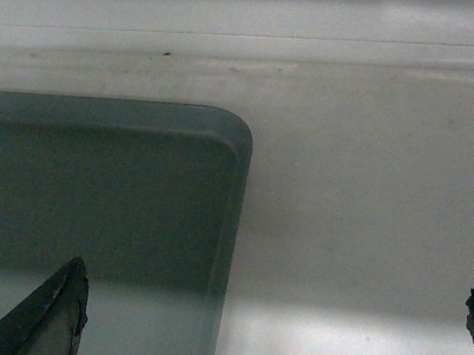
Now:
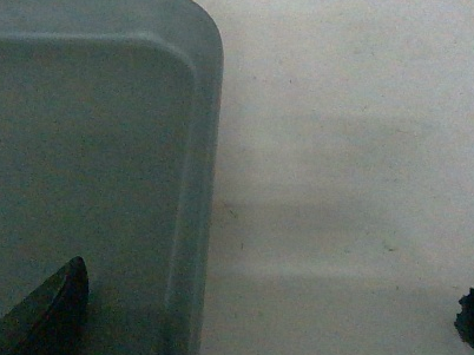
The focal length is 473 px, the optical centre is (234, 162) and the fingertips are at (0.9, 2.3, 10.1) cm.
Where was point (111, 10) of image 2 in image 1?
[193, 118]
